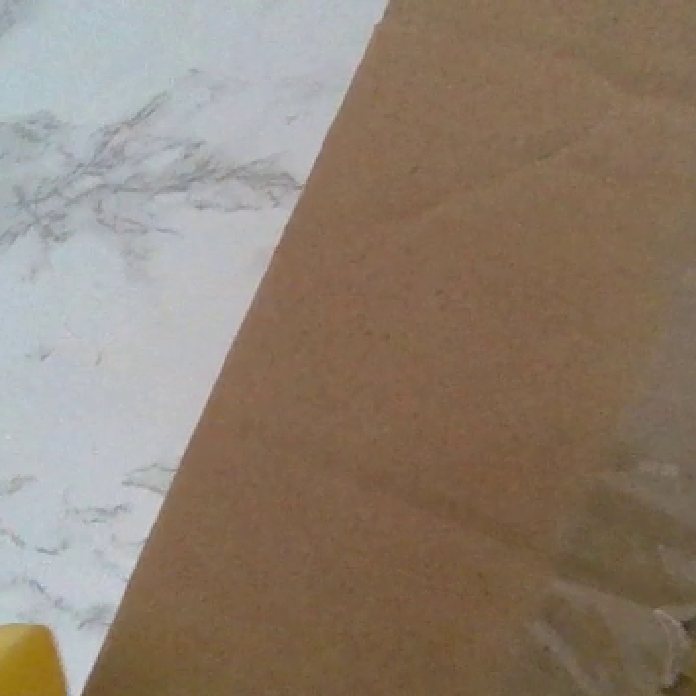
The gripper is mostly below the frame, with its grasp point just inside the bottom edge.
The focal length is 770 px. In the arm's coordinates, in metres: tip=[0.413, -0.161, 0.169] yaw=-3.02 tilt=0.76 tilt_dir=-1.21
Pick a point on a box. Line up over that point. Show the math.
Box: pixel (467, 504)
Spot straight below the gripper: (369, 671)
Offset right in the image: about 0.013 m
Offset up in the image: about 0.020 m
Image right, in the arm's axes = (cos(yaw), sin(yaw)) = (cos(-3.02), sin(-3.02)) = (-0.993, -0.121)
Image up, in the arm's axes = (-sin(yaw), cos(yaw)) = (0.121, -0.993)
Move = offset right * image right + offset up * image up = 0.013 * (-0.993, -0.121) + 0.020 * (0.121, -0.993) = (-0.010, -0.021) m
New position = tip + move = (0.413, -0.161) + (-0.010, -0.021) = (0.403, -0.182) m
Length of the move = sqrt((-0.010)^2 + (-0.021)^2) = 0.023 m
Lined up to begin with (within 0.02 m)? 0.023 >= 0.02, so no
